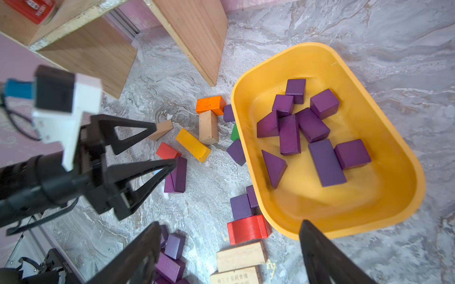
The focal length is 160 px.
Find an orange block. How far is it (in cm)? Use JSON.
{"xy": [214, 104], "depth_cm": 33.3}
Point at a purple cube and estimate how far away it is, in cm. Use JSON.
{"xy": [351, 152], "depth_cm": 20.7}
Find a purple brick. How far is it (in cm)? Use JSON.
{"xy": [329, 170], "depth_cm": 22.3}
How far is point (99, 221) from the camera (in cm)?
40.1
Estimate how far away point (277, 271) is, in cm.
22.5
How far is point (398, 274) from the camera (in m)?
0.180
